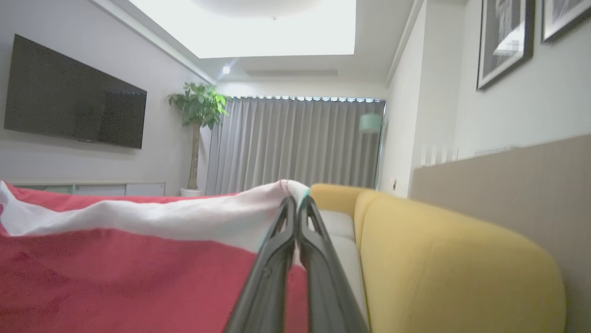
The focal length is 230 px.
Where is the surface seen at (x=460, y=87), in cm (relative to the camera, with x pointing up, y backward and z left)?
(71.8, -163.7, -121.1)

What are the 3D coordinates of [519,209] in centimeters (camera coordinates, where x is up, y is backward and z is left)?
(-6.5, -58.5, -59.5)

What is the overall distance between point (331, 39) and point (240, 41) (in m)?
1.137

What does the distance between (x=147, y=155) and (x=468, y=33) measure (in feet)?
11.449

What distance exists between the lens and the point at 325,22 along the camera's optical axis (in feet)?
7.738

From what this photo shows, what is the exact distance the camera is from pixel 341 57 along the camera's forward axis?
10.176 feet

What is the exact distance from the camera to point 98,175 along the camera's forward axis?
92.12 inches

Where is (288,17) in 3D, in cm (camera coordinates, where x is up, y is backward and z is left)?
(173.7, -232.6, 7.5)

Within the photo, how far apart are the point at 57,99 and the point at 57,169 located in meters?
0.614

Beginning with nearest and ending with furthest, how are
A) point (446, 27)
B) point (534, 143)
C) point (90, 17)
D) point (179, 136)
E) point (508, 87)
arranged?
point (534, 143), point (508, 87), point (446, 27), point (90, 17), point (179, 136)

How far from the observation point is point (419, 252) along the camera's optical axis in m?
0.485

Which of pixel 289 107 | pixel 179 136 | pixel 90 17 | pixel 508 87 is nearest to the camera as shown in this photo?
pixel 508 87

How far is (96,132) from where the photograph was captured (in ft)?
7.310

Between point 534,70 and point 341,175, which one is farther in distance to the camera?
point 341,175

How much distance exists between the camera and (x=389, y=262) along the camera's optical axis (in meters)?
0.624

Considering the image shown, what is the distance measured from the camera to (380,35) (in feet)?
8.308

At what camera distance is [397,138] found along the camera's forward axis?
239.0 centimetres

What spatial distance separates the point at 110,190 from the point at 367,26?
10.215ft

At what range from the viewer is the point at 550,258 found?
41.4 centimetres

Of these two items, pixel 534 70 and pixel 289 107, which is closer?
pixel 534 70

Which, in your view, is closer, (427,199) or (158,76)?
(427,199)

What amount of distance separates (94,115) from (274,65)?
8.177 feet

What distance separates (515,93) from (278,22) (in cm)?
227.5
